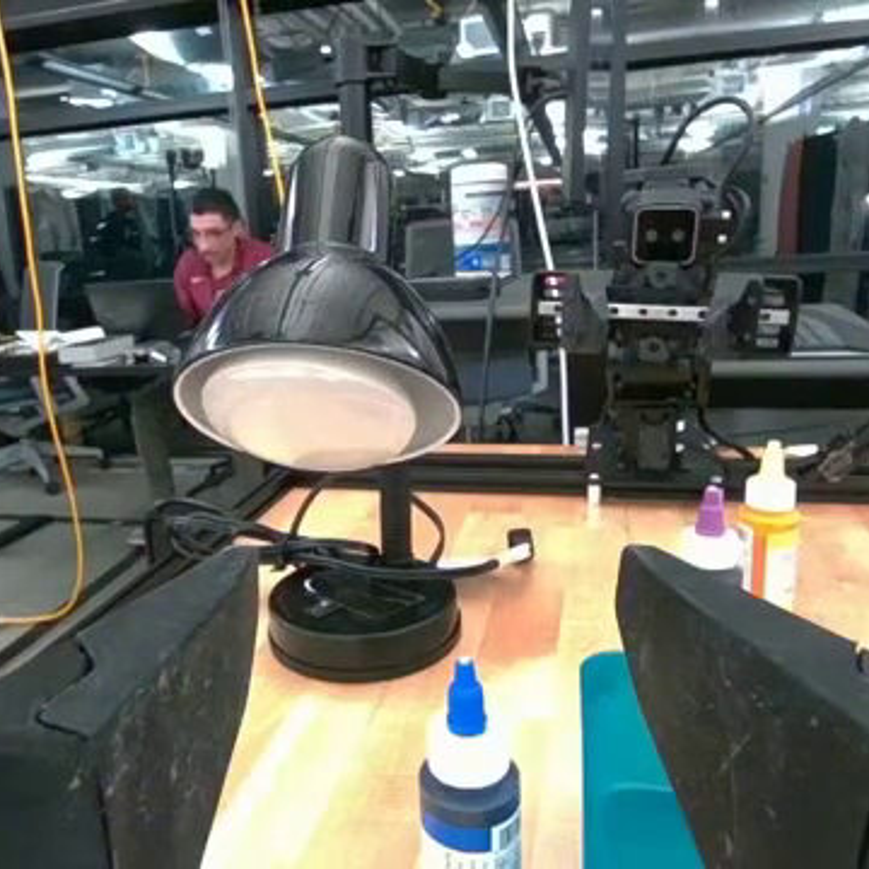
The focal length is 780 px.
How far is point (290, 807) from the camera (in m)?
0.373
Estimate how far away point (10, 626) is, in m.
2.362
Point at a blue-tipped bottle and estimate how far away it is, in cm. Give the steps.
Position in the image: (471, 785)
Edge pixels: (423, 762), (512, 762)
Span in the image = 512 - 423 = 89 px
True span ≈ 3.0 cm
Depth = focal length × true span / span in the image = 780 × 3.0 / 89 = 26.3 cm
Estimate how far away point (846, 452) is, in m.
0.696
